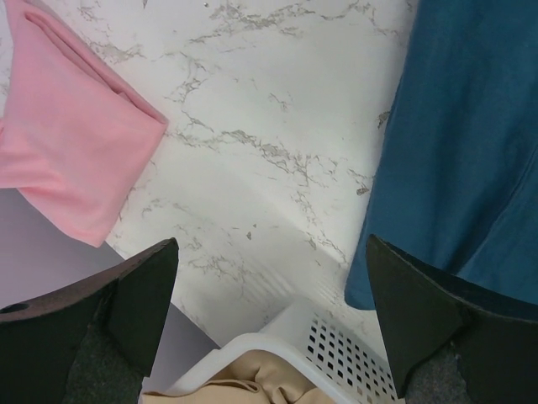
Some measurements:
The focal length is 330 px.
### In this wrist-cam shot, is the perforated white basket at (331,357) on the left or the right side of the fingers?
Right for the perforated white basket at (331,357).

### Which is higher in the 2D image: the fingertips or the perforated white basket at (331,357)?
In the 2D image, the fingertips appear higher than the perforated white basket at (331,357).

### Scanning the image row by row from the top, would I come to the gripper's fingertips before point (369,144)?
No.

